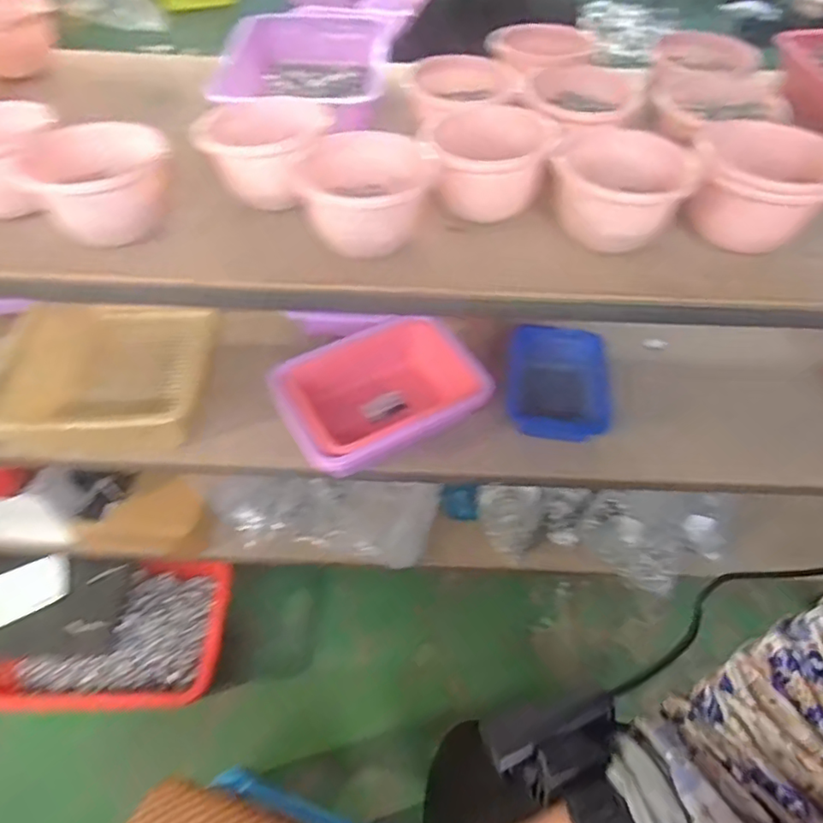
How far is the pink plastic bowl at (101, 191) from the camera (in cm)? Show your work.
Edges: (12, 176), (169, 176)
Real size ≈ 17.7 cm
Size in the image = 169 - 12 = 157 px
Focal length ≈ 560 px
Depth = focal length * real size / size in the image = 560 * 17.7 / 157 = 63.1 cm
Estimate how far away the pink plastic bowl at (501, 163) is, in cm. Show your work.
Edges: (428, 137), (557, 137)
Real size ≈ 15.4 cm
Size in the image = 557 - 428 = 129 px
Depth = focal length * real size / size in the image = 560 * 15.4 / 129 = 66.9 cm
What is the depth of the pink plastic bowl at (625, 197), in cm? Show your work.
Edges: (551, 174), (701, 174)
Real size ≈ 17.0 cm
Size in the image = 701 - 551 = 150 px
Depth = focal length * real size / size in the image = 560 * 17.0 / 150 = 63.5 cm
